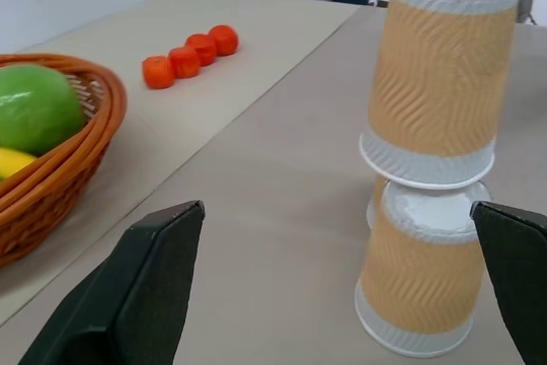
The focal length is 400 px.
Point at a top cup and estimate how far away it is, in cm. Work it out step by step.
Location: (437, 97)
Edge pixels: (377, 67), (504, 88)
Size in the image = sqrt((504 - 377)^2 + (88 - 67)^2) = 129 px
Physical size: about 5.2 cm
Depth = focal length * physical size / size in the image = 400 * 5.2 / 129 = 16.1 cm
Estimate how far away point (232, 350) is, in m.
0.218
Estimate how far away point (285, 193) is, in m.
0.317
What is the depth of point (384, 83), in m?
0.171
